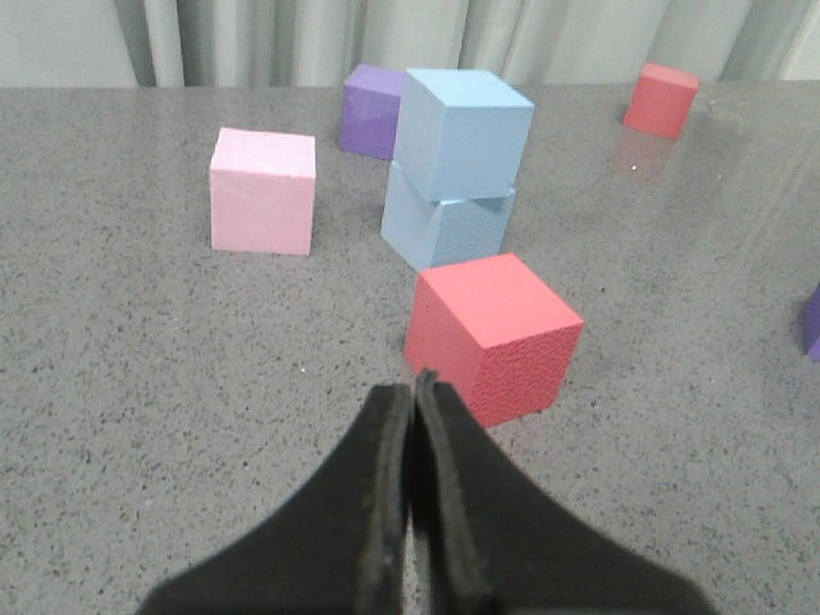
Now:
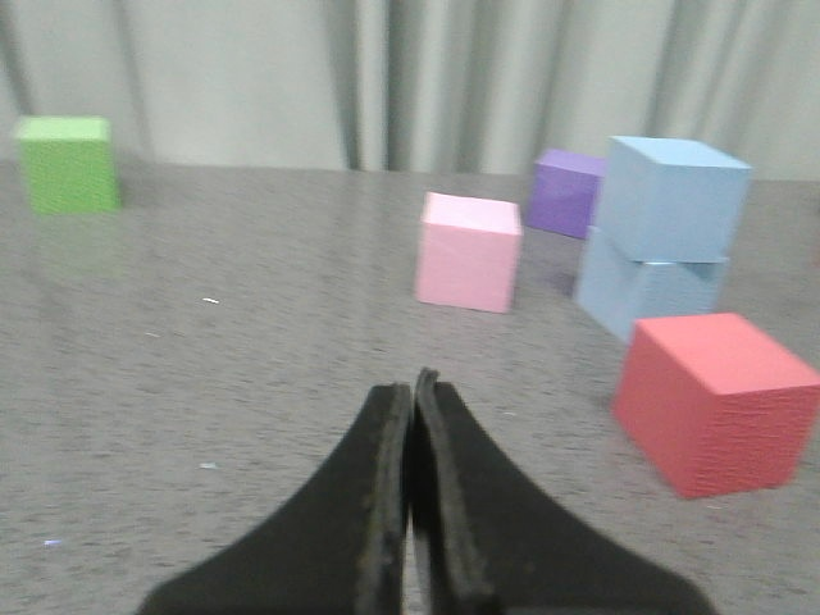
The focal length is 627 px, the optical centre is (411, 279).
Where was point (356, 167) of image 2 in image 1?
[149, 82]
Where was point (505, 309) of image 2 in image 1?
[307, 251]
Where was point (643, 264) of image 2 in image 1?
[438, 203]
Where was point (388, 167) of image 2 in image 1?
[188, 81]
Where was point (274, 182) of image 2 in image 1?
[44, 107]
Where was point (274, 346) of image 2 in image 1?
[38, 322]
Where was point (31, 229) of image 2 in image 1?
out of view
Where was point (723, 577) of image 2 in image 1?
hidden
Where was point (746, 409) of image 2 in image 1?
[510, 355]
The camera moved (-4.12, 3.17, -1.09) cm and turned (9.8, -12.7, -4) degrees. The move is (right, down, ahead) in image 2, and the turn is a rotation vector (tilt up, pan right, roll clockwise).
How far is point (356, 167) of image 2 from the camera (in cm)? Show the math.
In image 1: (149, 82)
Lens distortion: small
Without the rotation = (149, 82) rotated by (-9.8, 12.7, 4) degrees = (317, 192)
Parallax in x = 317 - 356 = -39 px
Pixels from centre = 317 - 411 = -94 px
Depth = (focal length * move right - pixels from centre * move ahead) / parallax = (627 * (-4.12) - (-94) * (-1.09)) / (-39) = (-2583.24 - 102.46) / (-39) = -2685.7 / (-39) = 68.9 cm
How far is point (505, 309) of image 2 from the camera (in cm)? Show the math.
In image 1: (307, 251)
Lens distortion: small
Without the rotation = (307, 251) rotated by (-9.8, 12.7, 4) degrees = (445, 356)
Parallax in x = 445 - 505 = -60 px
Pixels from centre = 445 - 411 = 34 px
Depth = (focal length * move right - pixels from centre * move ahead) / parallax = (627 * (-4.12) - 34 * (-1.09)) / (-60) = (-2583.24 - (-37.06)) / (-60) = -2546.18 / (-60) = 42.4 cm
